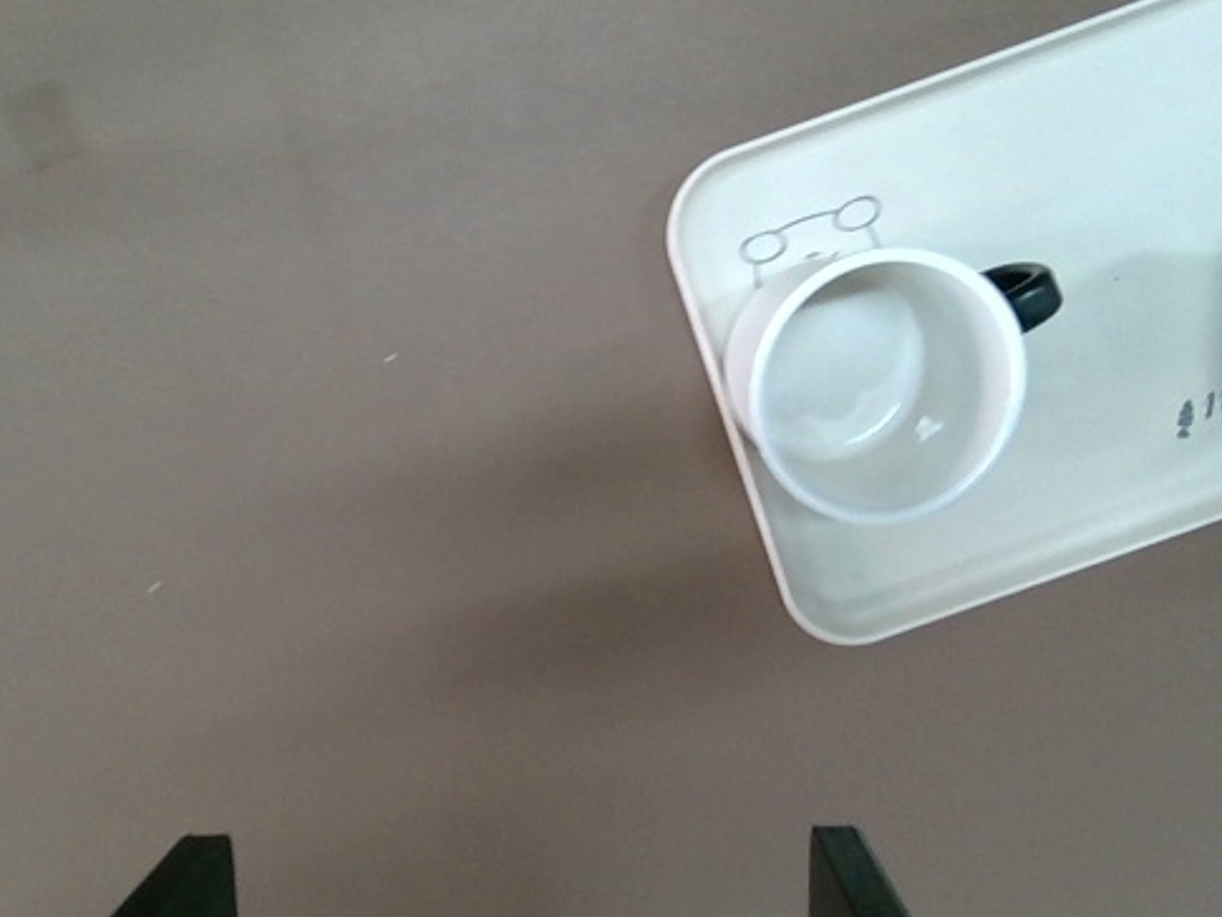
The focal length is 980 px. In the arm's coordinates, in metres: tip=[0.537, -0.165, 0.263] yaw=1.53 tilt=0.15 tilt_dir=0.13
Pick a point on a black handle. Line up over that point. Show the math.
Black handle: pixel (1026, 285)
Where the gripper would land: (550, 483)
Error right in the picture: about 0.174 m
Error up in the picture: about 0.084 m
Picture right, in the arm's axes = (cos(yaw), sin(yaw)) = (cos(1.53), sin(1.53)) = (0.041, 0.999)
Picture up, in the arm's axes = (-sin(yaw), cos(yaw)) = (-0.999, 0.041)
Move = error right * picture right + error up * picture up = 0.174 * (0.041, 0.999) + 0.084 * (-0.999, 0.041) = (-0.077, 0.177) m
Target = tip + move = (0.537, -0.165) + (-0.077, 0.177) = (0.460, 0.012) m
Distance to move = sqrt((-0.077)^2 + 0.177^2) = 0.193 m
Lined up before moving (within 0.02 m)? 0.193 >= 0.02, so no
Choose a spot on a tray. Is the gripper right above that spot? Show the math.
Tray: pixel (1140, 147)
Where the gripper would land: (550, 483)
Error right in the picture: about 0.249 m
Error up in the picture: about 0.137 m
Picture right, in the arm's axes = (cos(yaw), sin(yaw)) = (cos(1.53), sin(1.53)) = (0.041, 0.999)
Picture up, in the arm's axes = (-sin(yaw), cos(yaw)) = (-0.999, 0.041)
Move = error right * picture right + error up * picture up = 0.249 * (0.041, 0.999) + 0.137 * (-0.999, 0.041) = (-0.127, 0.254) m
Target = tip + move = (0.537, -0.165) + (-0.127, 0.254) = (0.410, 0.089) m
Distance to move = sqrt((-0.127)^2 + 0.254^2) = 0.284 m
Lined up (within 0.02 m)? 0.284 >= 0.02, so no
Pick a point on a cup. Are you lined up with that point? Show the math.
Cup: pixel (875, 361)
Where the gripper would land: (550, 483)
Error right in the picture: about 0.141 m
Error up in the picture: about 0.050 m
Picture right, in the arm's axes = (cos(yaw), sin(yaw)) = (cos(1.53), sin(1.53)) = (0.041, 0.999)
Picture up, in the arm's axes = (-sin(yaw), cos(yaw)) = (-0.999, 0.041)
Move = error right * picture right + error up * picture up = 0.141 * (0.041, 0.999) + 0.050 * (-0.999, 0.041) = (-0.044, 0.143) m
Target = tip + move = (0.537, -0.165) + (-0.044, 0.143) = (0.493, -0.022) m
Distance to move = sqrt((-0.044)^2 + 0.143^2) = 0.150 m
Lined up (within 0.02 m)? 0.150 >= 0.02, so no
